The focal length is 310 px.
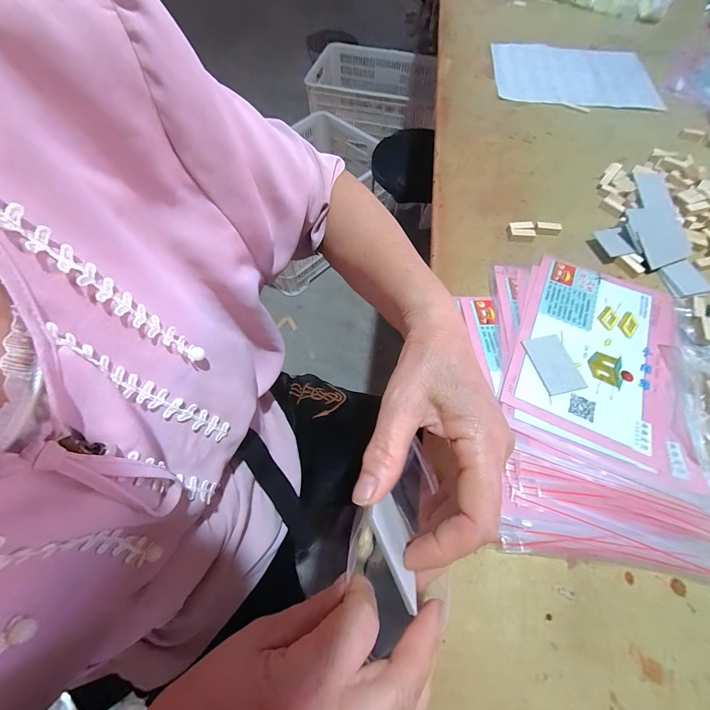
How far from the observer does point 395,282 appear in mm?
236

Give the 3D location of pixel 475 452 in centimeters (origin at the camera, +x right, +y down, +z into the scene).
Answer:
(6.1, 4.9, 15.7)

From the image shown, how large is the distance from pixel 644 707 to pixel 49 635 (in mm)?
366

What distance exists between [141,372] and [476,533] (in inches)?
8.26

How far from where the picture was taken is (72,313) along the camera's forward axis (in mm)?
157

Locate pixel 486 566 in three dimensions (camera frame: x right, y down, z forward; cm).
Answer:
(10.0, 16.1, 23.9)

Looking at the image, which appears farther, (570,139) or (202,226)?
(570,139)

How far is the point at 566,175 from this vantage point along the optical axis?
46.6cm

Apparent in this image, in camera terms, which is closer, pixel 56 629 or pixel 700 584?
pixel 56 629

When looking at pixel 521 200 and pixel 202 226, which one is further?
pixel 521 200

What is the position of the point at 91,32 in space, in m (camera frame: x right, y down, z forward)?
(-0.118, -0.145, 0.140)

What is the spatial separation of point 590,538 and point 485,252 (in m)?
0.309

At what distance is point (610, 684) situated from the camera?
8.26 inches

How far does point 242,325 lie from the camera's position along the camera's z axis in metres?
0.294

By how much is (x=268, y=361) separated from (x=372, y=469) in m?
0.199

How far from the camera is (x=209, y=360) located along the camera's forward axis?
240mm

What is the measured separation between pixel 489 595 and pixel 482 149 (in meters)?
0.575

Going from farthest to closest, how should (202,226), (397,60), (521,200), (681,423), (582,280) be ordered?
(397,60) > (521,200) > (582,280) > (681,423) > (202,226)

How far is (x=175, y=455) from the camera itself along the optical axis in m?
0.222

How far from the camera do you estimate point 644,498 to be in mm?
250

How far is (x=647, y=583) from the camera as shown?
23.6 centimetres

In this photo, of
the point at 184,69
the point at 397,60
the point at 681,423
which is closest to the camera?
the point at 184,69
